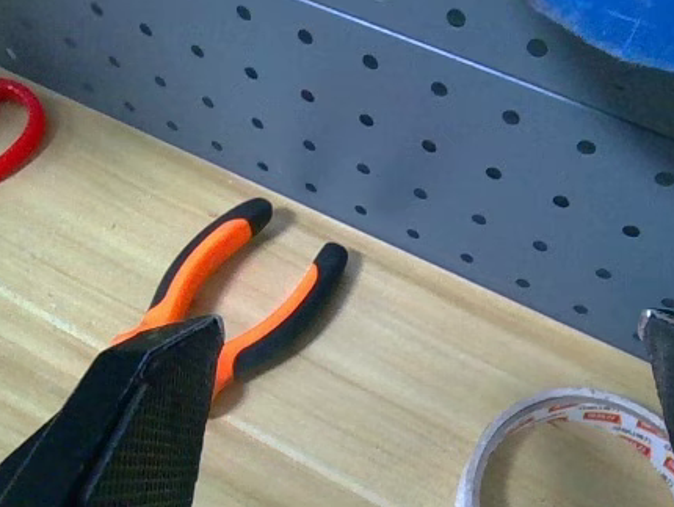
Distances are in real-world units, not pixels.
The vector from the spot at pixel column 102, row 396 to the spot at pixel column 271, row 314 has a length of 16.4 cm.
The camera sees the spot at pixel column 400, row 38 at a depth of 19.7 cm.
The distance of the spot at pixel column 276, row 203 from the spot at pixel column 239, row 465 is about 12.0 cm.
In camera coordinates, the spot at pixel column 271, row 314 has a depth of 23.3 cm.
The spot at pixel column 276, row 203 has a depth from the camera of 28.3 cm.
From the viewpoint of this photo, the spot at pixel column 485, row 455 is 19.9 cm away.
